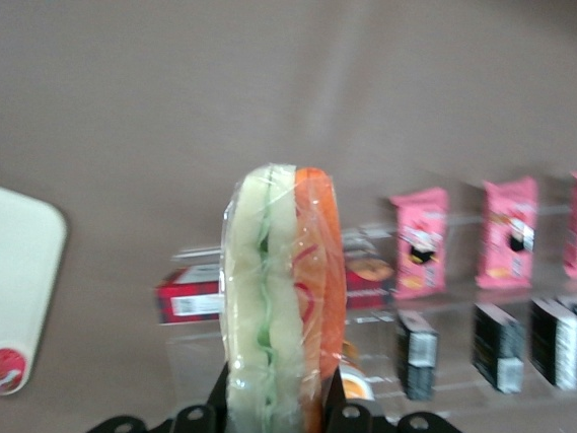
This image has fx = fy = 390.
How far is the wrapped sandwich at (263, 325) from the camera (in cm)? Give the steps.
True span ≈ 4.3 cm
Edges: (221, 325), (342, 325)
Span in the image = 342 - 221 = 121 px
Distance = focal length · true span / span in the image = 390 · 4.3 / 121 = 13.9 cm
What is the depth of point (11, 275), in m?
0.50
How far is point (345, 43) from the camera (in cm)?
46.2
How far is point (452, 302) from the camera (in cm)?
45.2
